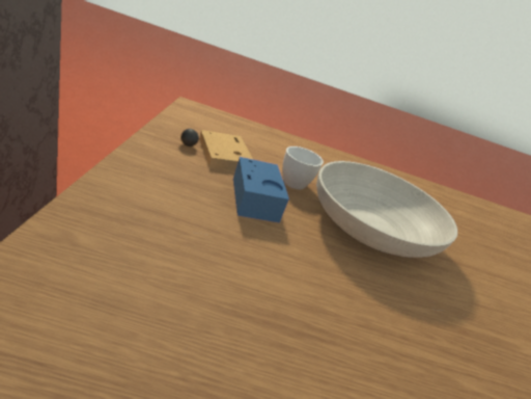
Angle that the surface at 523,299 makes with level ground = 0°
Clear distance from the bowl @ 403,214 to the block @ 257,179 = 6.0 centimeters
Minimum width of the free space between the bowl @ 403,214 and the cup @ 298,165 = 0.9 centimeters
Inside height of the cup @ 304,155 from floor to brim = 5.6 centimeters
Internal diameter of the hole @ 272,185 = 3.7 centimeters
